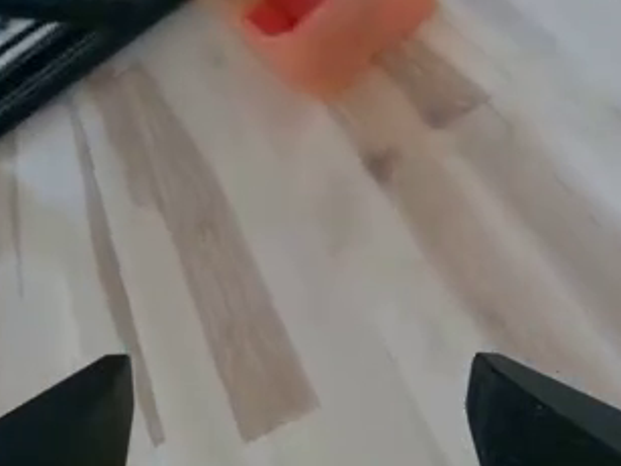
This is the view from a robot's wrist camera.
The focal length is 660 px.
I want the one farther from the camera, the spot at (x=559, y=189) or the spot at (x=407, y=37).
spot at (x=407, y=37)

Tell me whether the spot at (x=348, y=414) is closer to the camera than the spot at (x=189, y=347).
yes

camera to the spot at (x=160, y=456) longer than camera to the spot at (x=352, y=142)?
no

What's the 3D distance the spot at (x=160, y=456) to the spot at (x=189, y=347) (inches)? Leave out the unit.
3

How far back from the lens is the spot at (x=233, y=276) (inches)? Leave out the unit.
16

